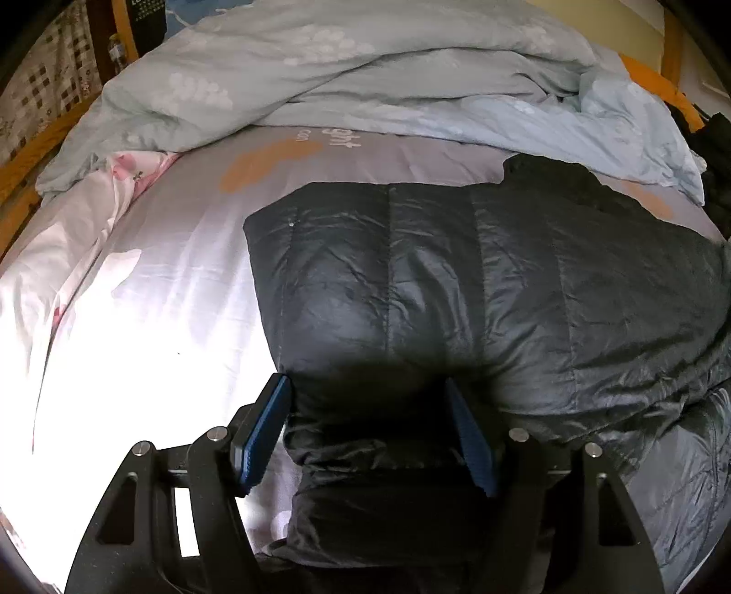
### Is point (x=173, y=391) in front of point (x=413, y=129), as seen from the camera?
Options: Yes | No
Yes

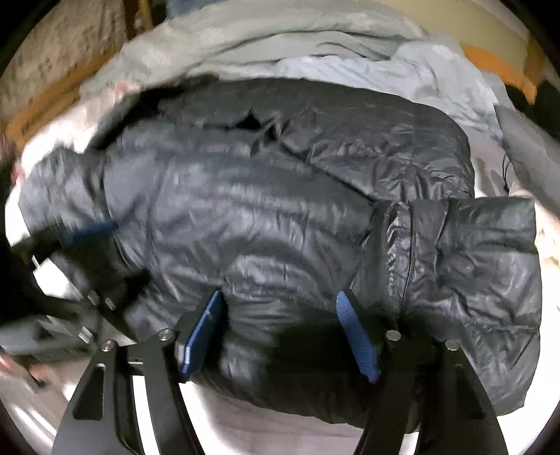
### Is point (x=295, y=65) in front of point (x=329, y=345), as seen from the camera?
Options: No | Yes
No

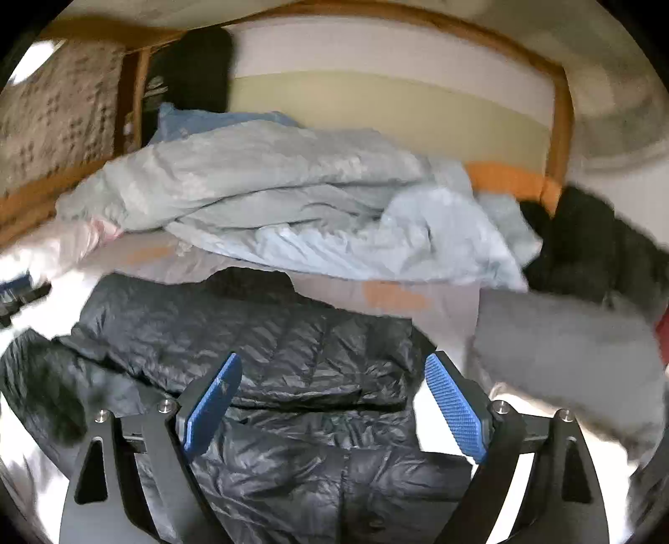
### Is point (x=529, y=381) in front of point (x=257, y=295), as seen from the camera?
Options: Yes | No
Yes

